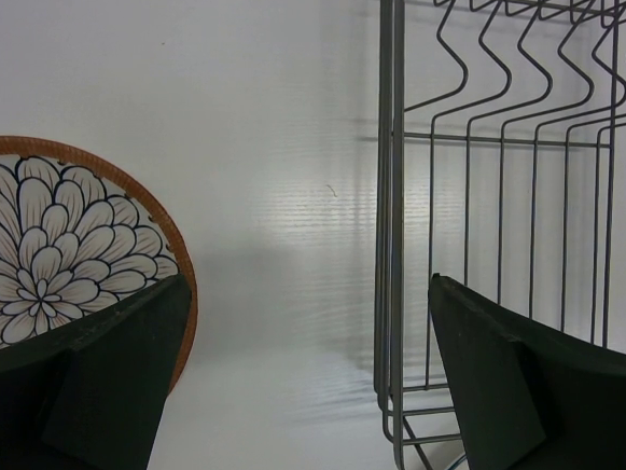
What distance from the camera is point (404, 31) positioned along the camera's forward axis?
31.7cm

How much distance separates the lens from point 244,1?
0.301 meters

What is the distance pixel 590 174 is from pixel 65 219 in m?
0.417

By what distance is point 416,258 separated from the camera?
1.091 ft

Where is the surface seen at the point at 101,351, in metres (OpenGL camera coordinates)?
(-0.045, -0.025, -0.091)

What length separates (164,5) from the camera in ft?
0.957

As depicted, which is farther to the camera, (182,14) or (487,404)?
(182,14)

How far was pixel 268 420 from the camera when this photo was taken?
319 millimetres

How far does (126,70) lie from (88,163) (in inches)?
3.11

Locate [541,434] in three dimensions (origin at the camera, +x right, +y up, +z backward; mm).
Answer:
(39, -34, -71)

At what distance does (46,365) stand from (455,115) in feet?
1.075

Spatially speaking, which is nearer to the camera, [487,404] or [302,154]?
[487,404]

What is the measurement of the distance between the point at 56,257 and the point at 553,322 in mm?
390

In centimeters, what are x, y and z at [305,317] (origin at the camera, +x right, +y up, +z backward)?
(-0.6, -6.2, -32.1)

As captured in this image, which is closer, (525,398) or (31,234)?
(525,398)

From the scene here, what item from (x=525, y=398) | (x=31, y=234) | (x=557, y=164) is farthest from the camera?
(x=557, y=164)

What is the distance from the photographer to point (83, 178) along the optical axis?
264 mm

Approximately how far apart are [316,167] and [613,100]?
0.275m

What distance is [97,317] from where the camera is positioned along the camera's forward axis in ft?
0.337

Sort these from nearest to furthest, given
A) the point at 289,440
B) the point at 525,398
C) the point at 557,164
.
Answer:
the point at 525,398, the point at 289,440, the point at 557,164

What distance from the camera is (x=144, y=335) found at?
0.112 m

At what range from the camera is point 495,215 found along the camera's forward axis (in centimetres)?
34.5

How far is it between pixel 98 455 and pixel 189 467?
256 mm
